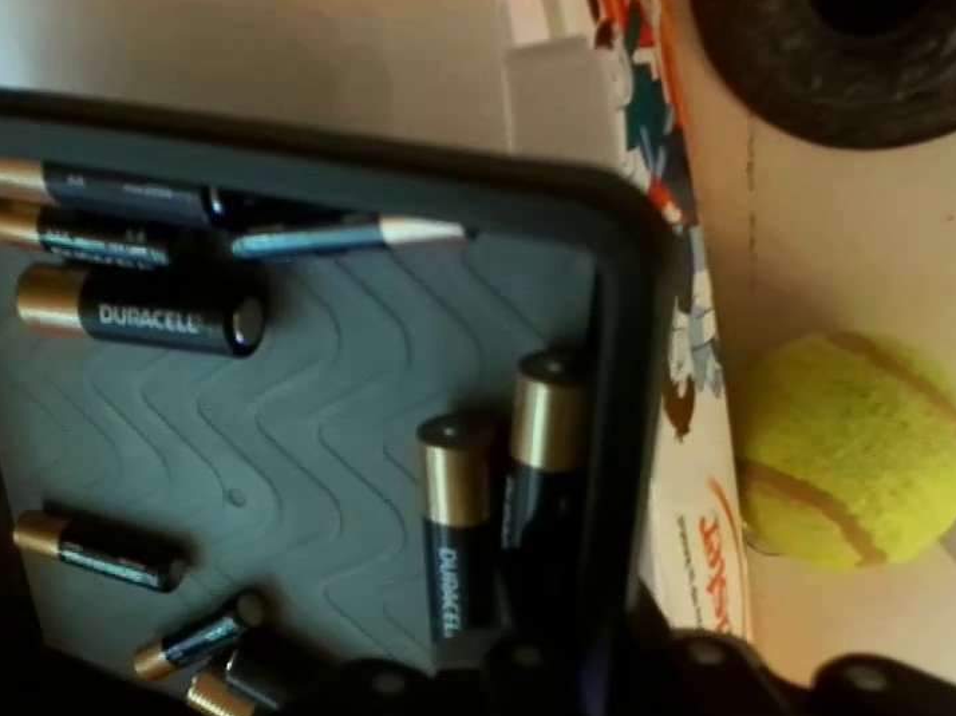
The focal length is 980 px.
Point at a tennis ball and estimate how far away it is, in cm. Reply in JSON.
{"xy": [856, 426], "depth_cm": 23.3}
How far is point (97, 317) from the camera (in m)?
0.179
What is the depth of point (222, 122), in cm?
12.0
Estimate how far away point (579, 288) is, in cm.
15.2
